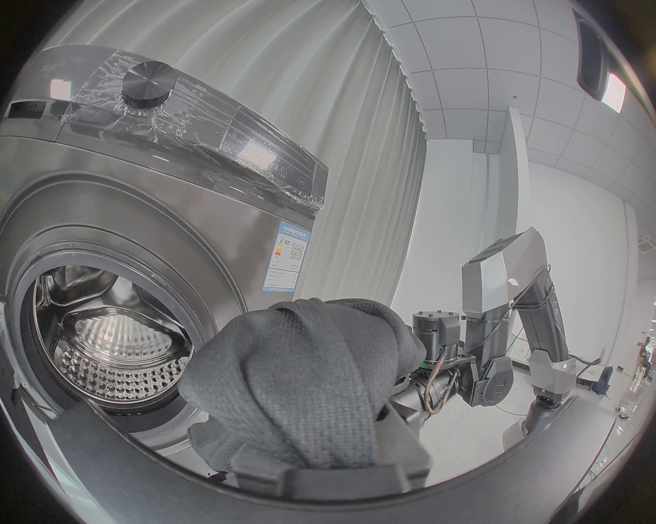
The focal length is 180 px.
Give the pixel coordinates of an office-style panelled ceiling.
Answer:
(478, 68)

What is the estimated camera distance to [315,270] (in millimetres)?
994

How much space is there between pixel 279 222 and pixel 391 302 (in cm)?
236.5

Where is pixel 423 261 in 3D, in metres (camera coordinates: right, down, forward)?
(1.231, -0.012, 2.121)

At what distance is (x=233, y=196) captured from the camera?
19.1 centimetres

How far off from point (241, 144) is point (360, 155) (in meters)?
1.025

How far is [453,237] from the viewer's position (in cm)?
192.7

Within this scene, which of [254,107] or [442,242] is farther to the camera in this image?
[442,242]

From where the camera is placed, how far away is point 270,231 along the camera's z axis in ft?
0.799

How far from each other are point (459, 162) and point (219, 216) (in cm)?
284.9

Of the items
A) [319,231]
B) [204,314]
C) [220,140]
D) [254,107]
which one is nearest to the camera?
[220,140]

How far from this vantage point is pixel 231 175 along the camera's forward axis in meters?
0.178

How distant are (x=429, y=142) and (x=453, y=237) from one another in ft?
4.828

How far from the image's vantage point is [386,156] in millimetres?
1237

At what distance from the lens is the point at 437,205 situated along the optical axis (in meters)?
2.031

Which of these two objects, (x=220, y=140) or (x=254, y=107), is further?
(x=254, y=107)

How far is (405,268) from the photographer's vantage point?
2251 millimetres

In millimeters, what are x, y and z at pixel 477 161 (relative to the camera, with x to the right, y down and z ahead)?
(1997, -1348, 1722)
